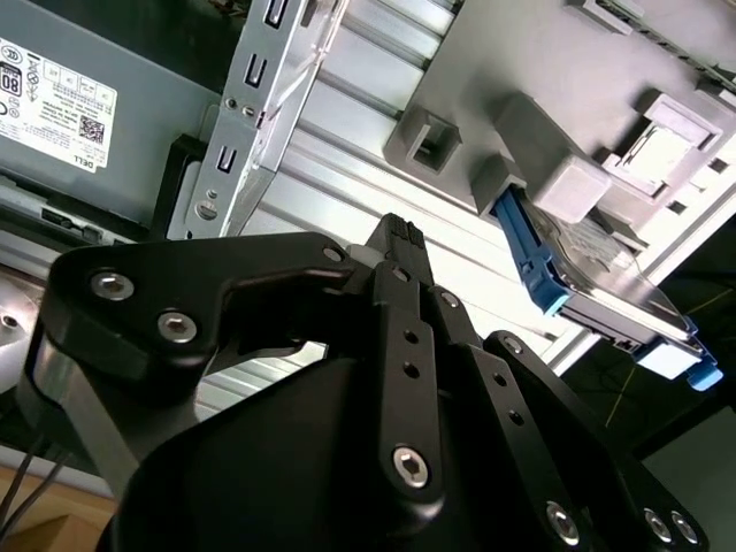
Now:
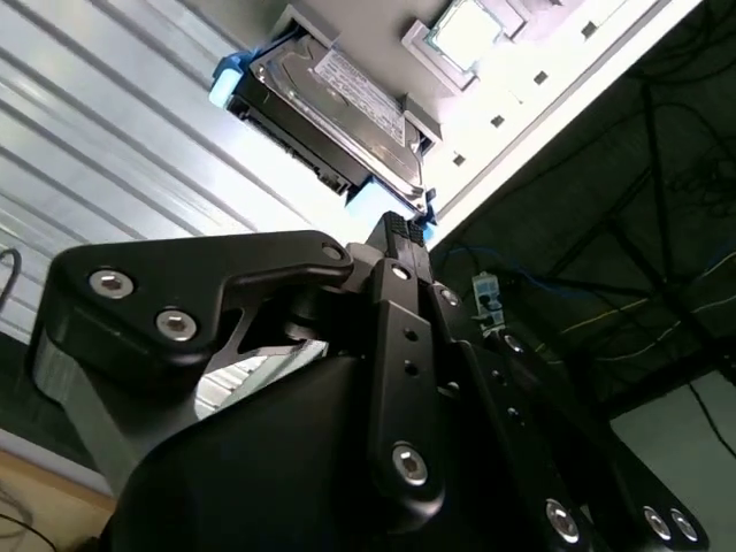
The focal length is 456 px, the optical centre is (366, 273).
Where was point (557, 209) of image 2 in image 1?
hidden
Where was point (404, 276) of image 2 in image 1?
moved
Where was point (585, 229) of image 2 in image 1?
hidden
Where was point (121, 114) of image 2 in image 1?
hidden
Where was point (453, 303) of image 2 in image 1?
on the gripper
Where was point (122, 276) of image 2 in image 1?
on the gripper
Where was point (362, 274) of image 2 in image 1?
moved
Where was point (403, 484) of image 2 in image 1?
on the gripper
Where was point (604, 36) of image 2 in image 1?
out of view
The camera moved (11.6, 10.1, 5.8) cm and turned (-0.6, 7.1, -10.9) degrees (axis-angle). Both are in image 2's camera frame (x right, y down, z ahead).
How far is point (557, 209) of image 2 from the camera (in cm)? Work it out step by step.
Match in image 1: hidden, so can't triangulate
Depth by eye ≈ 123.0 cm
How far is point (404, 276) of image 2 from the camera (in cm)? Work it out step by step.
Match in image 1: it moved, so can't triangulate
Depth by eye ≈ 12.6 cm
